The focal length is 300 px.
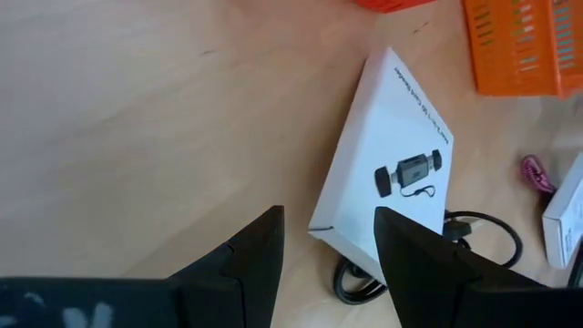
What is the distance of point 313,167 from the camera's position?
0.148 m

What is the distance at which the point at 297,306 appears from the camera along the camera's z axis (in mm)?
140

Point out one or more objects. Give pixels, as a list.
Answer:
- coiled black cable (483, 239)

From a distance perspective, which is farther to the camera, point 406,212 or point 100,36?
point 406,212

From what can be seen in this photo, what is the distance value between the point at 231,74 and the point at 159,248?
0.243ft

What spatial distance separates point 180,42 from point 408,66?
0.148 m

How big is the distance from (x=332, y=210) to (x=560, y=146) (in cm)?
44.2

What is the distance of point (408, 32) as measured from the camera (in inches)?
7.77

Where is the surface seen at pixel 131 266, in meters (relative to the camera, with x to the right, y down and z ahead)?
(-0.056, 0.034, 0.101)

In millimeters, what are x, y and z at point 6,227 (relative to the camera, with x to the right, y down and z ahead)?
(-82, 17, 83)

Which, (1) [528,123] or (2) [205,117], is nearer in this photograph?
(2) [205,117]

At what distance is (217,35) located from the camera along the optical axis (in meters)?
0.120

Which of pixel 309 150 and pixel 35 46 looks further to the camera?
pixel 309 150

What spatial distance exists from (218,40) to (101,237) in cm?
8.5

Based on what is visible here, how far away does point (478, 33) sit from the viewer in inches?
9.40

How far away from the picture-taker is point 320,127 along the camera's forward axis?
15.1cm

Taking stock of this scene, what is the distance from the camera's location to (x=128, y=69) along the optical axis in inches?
4.00

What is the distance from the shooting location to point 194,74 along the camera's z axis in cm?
11.5
